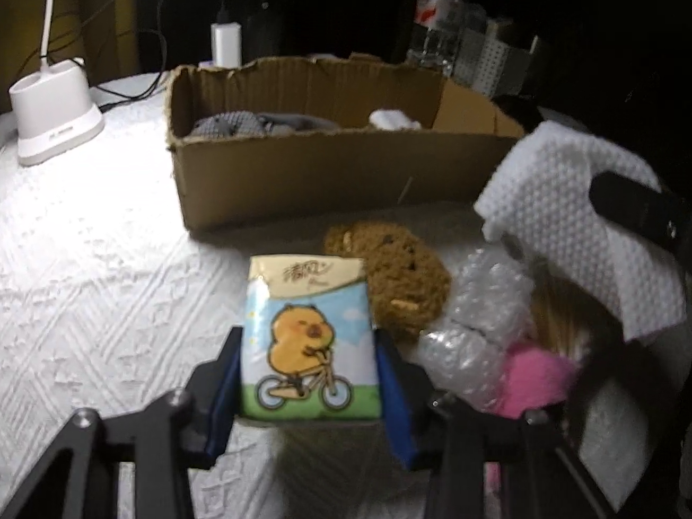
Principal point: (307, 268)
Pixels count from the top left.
<question>Give three numbers, x, y, z, in mm: the position of the tissue pack relative to the camera, with axes x forward, y right, z down.</question>
<answer>(102, 1, 27)</answer>
<question>If the camera's axes are x forward, y right, z down, what are the coordinates of the brown knitted toy relative to the camera, in mm?</question>
<answer>(152, 40, 7)</answer>
